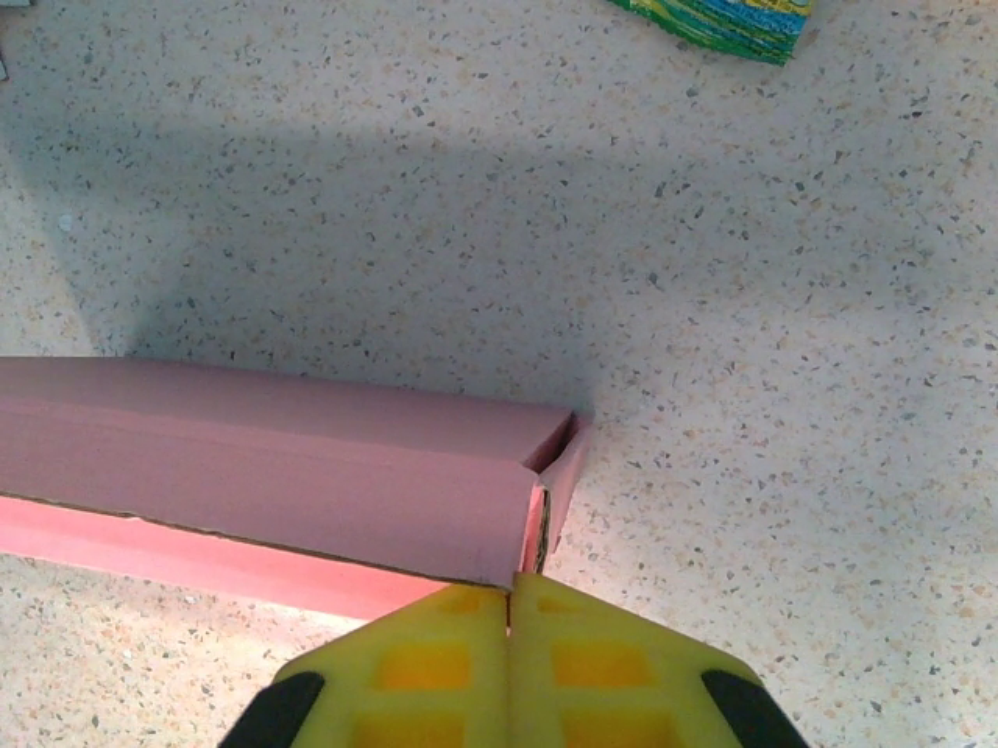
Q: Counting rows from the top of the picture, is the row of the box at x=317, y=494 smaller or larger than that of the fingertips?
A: smaller
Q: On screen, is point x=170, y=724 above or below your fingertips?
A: below
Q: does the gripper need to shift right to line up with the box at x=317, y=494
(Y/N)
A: N
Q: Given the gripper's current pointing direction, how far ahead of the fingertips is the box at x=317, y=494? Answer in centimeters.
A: 1.6
